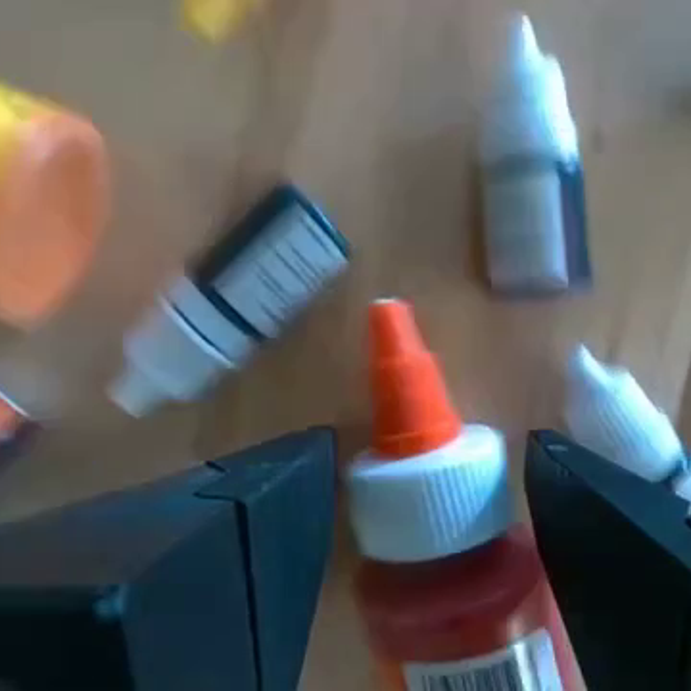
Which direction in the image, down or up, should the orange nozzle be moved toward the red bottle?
Down

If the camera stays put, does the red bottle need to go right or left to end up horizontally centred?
Left

